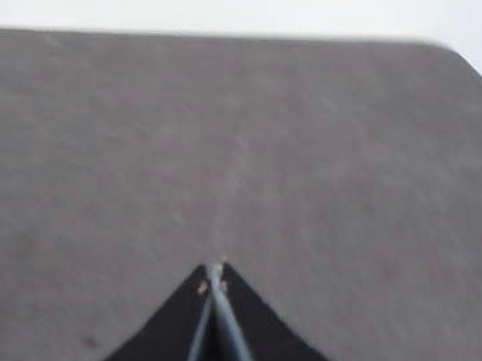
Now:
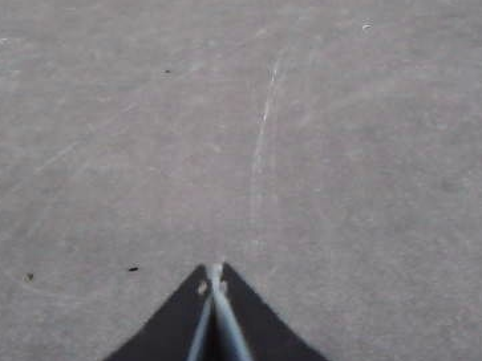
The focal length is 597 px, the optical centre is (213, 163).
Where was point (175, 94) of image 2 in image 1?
[146, 160]
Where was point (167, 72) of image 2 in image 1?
[140, 134]
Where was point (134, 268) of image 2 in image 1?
[91, 341]
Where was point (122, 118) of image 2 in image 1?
[93, 182]
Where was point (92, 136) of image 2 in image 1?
[62, 198]
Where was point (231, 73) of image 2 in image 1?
[200, 141]
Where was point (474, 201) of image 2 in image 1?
[413, 290]
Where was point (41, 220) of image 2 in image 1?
[7, 285]
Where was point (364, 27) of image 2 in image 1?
[328, 102]
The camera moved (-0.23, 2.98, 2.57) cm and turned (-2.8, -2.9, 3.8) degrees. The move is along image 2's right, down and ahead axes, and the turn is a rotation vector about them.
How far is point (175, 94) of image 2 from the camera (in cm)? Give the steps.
Match in image 1: (146, 160)
Lens distortion: small
Without the rotation = (146, 160) rotated by (2.8, 2.9, -3.8) degrees = (175, 134)
Disparity in y = 134 - 94 = 40 px
Pixels from centre = 134 - 163 = -29 px
Depth = (focal length × move down - pixels from centre × move ahead) / disparity = (597 × 2.98 - (-29) × 2.57) / 40 = (1779.06 - (-74.53)) / 40 = 1853.59 / 40 = 46.3 cm
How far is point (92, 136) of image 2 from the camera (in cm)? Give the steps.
Match in image 1: (62, 198)
Lens distortion: small
Without the rotation = (62, 198) rotated by (2.8, 2.9, -3.8) degrees = (96, 177)
Disparity in y = 177 - 136 = 41 px
Pixels from centre = 177 - 163 = 14 px
Depth = (focal length × move down - pixels from centre × move ahead) / disparity = (597 × 2.98 - 14 × 2.57) / 41 = (1779.06 - 35.98) / 41 = 1743.08 / 41 = 42.5 cm
